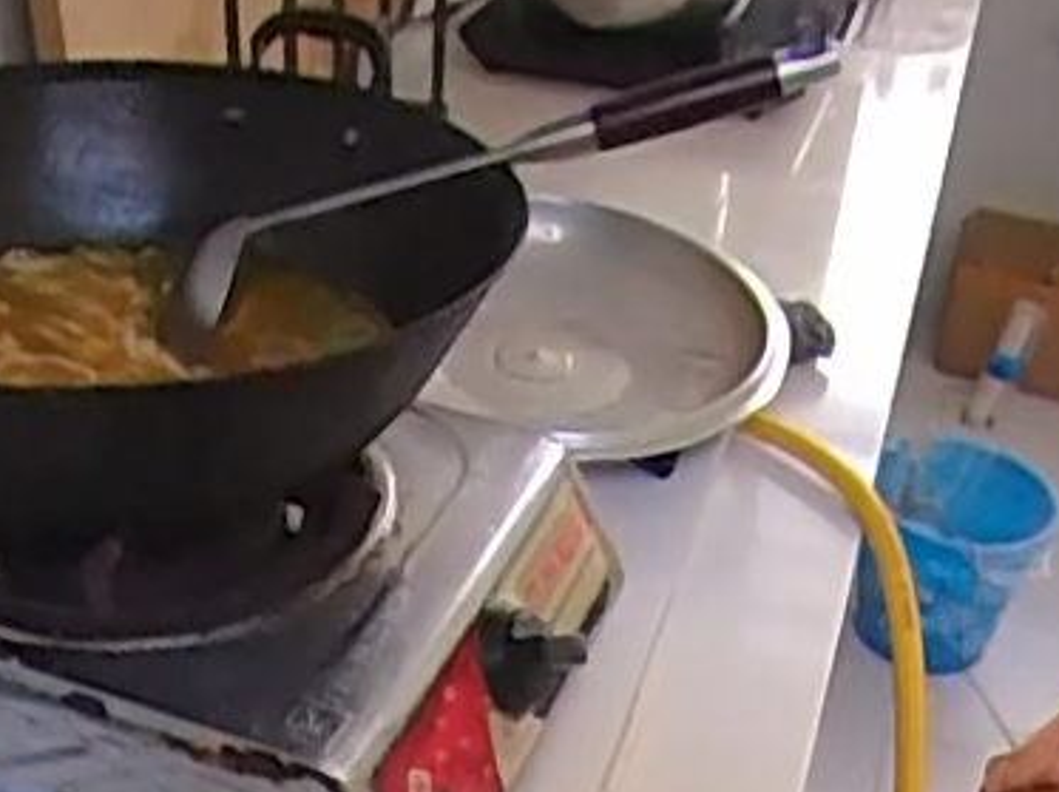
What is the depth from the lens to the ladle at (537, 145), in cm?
78.8
